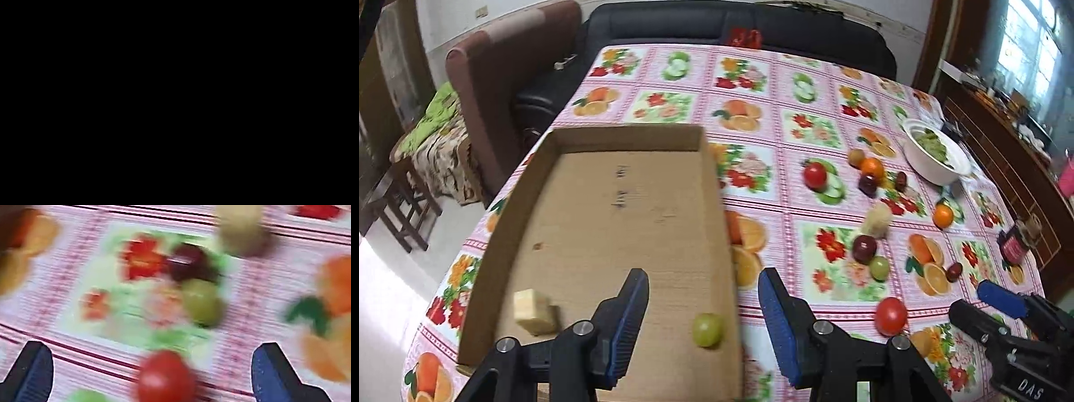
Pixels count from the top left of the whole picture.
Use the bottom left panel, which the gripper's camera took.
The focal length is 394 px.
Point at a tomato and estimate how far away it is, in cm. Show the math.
Position in the image: (166, 383)
Opposite edges: (134, 387), (198, 380)
Apparent size = √((198 - 134)² + (387 - 380)²) = 64 px
Physical size ≈ 3.0 cm
Depth = focal length · physical size / apparent size = 394 · 3.0 / 64 = 18.5 cm
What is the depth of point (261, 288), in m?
0.228
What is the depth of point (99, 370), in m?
0.210
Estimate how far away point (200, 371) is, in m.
0.200
